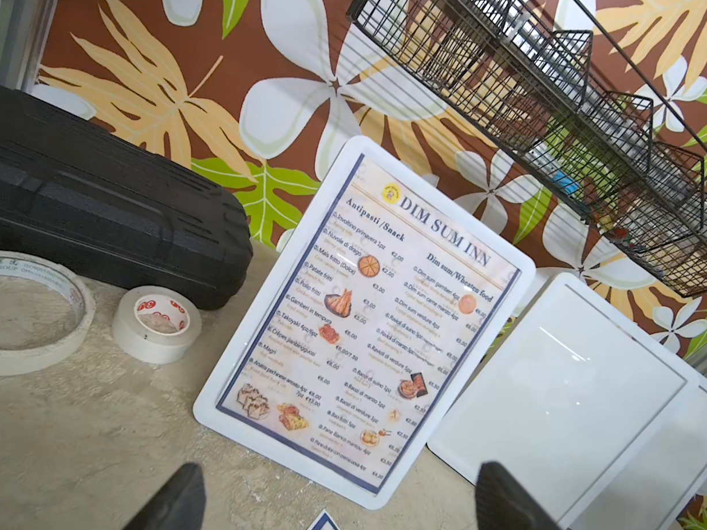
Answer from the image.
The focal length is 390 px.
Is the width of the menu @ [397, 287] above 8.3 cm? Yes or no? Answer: yes
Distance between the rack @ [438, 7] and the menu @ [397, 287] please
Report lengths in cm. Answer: approx 36.3 cm
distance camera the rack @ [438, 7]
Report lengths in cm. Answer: About 45.9 cm.
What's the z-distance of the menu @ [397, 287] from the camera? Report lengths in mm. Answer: It's about 274 mm away.
